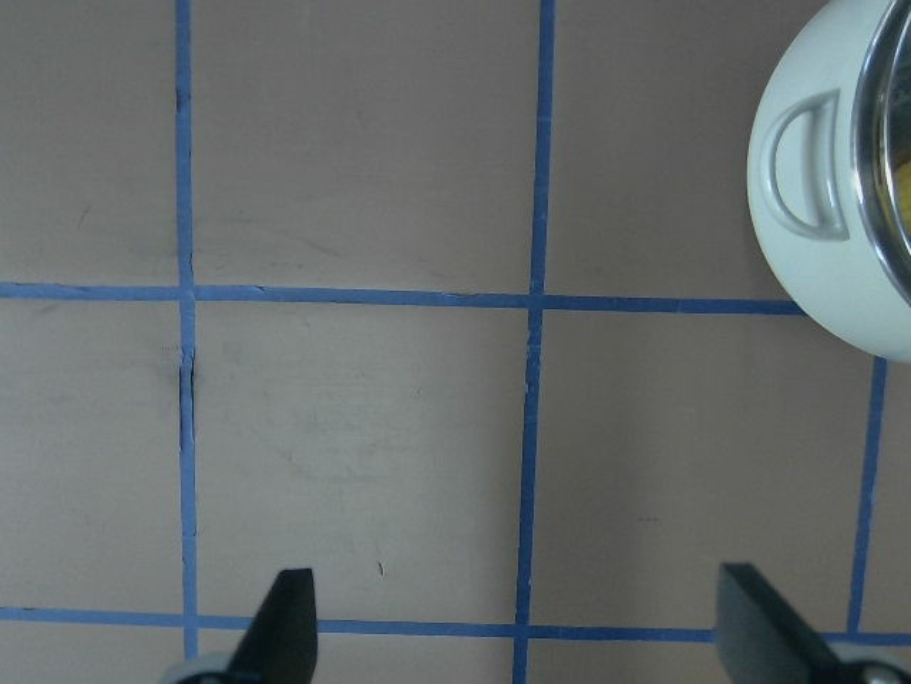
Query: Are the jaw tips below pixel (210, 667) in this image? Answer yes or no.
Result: No
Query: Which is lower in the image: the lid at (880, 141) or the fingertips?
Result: The fingertips
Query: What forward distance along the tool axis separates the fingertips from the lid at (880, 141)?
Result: 16.1 centimeters
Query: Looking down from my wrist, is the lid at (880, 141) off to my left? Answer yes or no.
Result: No
